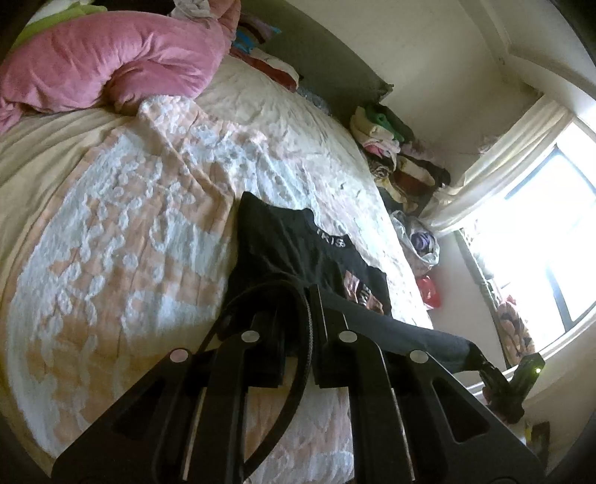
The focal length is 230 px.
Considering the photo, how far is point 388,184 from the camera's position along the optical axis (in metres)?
1.746

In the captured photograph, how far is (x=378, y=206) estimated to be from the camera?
98.9cm

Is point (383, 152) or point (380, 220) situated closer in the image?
point (380, 220)

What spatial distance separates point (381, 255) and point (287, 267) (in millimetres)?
448

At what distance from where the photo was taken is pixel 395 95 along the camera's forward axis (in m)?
1.903

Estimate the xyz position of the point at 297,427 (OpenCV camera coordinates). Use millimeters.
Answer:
(0, 237, 213)

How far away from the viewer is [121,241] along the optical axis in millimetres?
209

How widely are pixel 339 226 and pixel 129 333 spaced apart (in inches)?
20.52

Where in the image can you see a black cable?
(298, 372)

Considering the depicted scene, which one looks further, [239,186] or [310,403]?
[239,186]

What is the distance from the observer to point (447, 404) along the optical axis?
44 mm

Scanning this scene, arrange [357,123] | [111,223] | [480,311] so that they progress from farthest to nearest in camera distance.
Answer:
1. [357,123]
2. [480,311]
3. [111,223]

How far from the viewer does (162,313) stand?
20.0 centimetres

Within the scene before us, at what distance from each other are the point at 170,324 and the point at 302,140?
32.50 inches

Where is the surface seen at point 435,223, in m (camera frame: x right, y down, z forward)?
(1.160, -0.112, 1.685)

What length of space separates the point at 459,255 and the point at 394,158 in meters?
1.019

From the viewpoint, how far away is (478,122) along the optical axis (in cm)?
178.5

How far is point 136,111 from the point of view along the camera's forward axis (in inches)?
12.45
